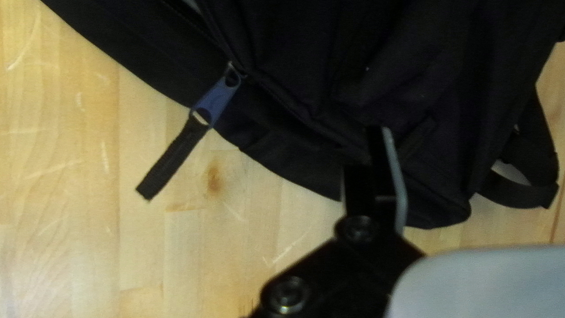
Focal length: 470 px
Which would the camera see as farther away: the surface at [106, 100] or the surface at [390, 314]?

The surface at [106, 100] is further away.

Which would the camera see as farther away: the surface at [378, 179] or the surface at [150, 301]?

The surface at [150, 301] is further away.

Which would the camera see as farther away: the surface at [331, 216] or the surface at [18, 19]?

The surface at [331, 216] is further away.

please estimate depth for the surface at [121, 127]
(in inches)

12 inches or so.

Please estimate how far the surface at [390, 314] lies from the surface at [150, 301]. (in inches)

It comes to 12 inches.

